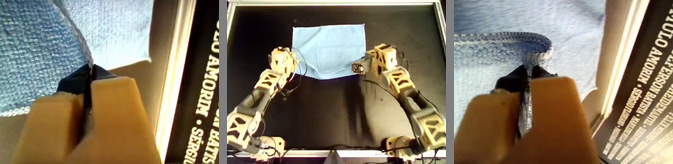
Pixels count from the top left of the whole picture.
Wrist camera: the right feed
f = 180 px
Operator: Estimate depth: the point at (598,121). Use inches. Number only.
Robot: 28.9
